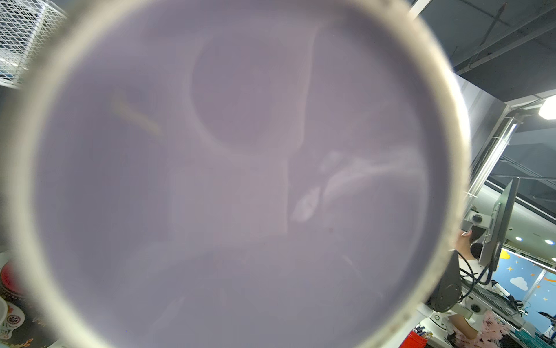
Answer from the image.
please estimate depth for the surface at column 477, row 116

65.0 cm.

i need the depth for the surface at column 485, row 127

65.1 cm.

Quick one: depth of the surface at column 478, row 134?

65.5 cm.

Depth ordering question: the surface at column 481, row 99 in front of the surface at column 76, row 329 relative to the camera?

No.

